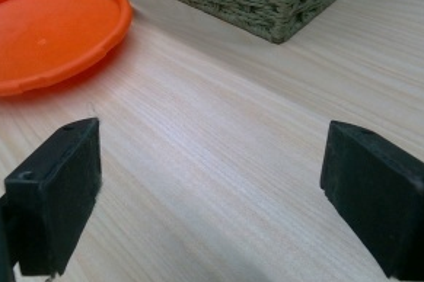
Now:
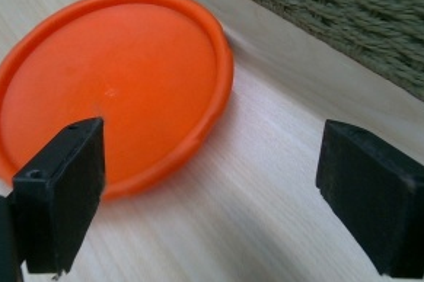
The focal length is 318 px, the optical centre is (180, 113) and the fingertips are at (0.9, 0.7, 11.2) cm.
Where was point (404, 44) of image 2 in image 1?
out of view
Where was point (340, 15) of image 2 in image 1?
out of view
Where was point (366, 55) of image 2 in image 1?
[223, 12]
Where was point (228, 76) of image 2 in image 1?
[127, 21]
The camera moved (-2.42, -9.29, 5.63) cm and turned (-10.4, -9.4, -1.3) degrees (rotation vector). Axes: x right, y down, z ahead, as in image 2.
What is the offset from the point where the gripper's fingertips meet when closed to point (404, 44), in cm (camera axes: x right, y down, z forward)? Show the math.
In image 1: out of view, so can't triangulate
Depth ≈ 14.7 cm
Right of the camera = (x - centre x) * depth / focal length = (404 - 180) * 14.7 / 318 = 10.4 cm
Down from the camera = (y - centre y) * depth / focal length = (44 - 113) * 14.7 / 318 = -3.2 cm
From the fingertips = (right, down, depth) - fingertips = (10.4, -3.2, 14.7) - (0.9, 0.7, 11.2) = (9.5, -3.9, 3.5) cm
Would the fingertips close on that exact spot? no
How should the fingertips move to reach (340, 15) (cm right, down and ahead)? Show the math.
In image 1: out of view, so can't triangulate
Depth ≈ 16.6 cm
Right of the camera = (x - centre x) * depth / focal length = (340 - 180) * 16.6 / 318 = 8.4 cm
Down from the camera = (y - centre y) * depth / focal length = (15 - 113) * 16.6 / 318 = -5.1 cm
From the fingertips = (right, down, depth) - fingertips = (8.4, -5.1, 16.6) - (0.9, 0.7, 11.2) = (7.5, -5.8, 5.4) cm
Would the fingertips close on that exact spot? no
